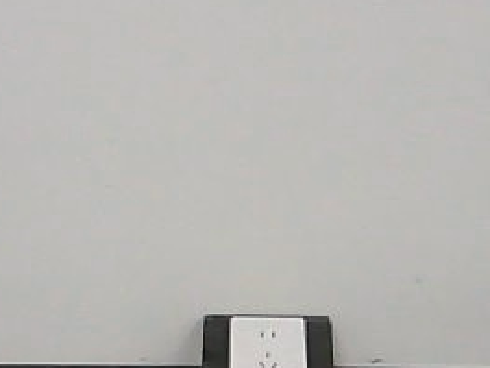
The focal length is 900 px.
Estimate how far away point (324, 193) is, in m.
0.989
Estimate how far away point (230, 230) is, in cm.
101.6
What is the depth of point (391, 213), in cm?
99.8
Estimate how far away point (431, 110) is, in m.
0.950
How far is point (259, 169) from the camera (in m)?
0.983
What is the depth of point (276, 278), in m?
1.038
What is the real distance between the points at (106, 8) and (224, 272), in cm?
31.4
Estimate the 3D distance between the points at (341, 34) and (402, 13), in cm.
6.4
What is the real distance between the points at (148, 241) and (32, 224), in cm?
13.1
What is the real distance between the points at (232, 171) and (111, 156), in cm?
13.1
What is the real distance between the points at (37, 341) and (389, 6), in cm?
54.5
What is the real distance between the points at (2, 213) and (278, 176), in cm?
30.9
